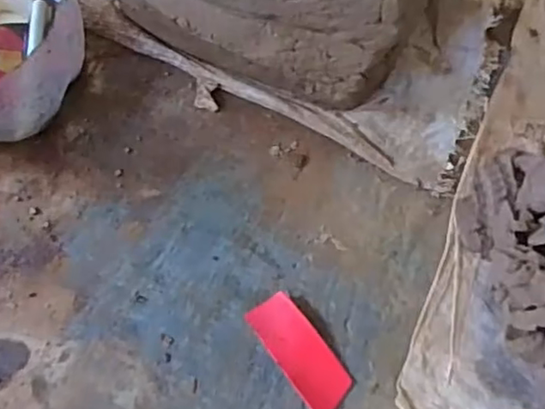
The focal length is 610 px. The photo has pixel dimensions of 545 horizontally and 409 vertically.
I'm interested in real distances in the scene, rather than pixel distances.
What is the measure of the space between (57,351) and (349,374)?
261 millimetres

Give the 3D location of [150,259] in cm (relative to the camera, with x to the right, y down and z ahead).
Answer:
(-11.9, 5.3, 58.4)

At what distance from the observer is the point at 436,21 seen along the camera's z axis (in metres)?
0.708

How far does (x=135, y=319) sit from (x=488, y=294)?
325mm

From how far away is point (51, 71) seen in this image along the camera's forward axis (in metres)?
0.541

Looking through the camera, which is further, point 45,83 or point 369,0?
point 45,83

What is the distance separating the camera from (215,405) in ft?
1.776

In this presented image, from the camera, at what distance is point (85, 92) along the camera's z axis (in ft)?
2.120

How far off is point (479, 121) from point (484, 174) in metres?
0.062

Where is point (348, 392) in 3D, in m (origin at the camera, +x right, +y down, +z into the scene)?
(0.062, 0.161, 0.555)

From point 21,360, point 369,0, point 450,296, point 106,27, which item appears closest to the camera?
point 369,0

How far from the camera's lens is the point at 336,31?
521mm

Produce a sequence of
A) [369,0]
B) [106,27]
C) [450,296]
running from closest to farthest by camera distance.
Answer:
[369,0] → [450,296] → [106,27]

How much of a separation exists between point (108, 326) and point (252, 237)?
0.528 feet

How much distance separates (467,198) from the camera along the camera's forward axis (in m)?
0.633

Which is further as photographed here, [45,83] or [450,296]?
[450,296]

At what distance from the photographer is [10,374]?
0.527 metres

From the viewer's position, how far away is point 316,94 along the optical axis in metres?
0.646

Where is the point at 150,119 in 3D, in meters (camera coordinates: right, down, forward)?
(-0.132, -0.091, 0.640)

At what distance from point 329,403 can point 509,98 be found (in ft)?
1.206

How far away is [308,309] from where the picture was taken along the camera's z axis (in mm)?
581

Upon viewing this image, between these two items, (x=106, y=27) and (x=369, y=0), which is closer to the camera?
(x=369, y=0)

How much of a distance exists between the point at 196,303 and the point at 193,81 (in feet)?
0.806
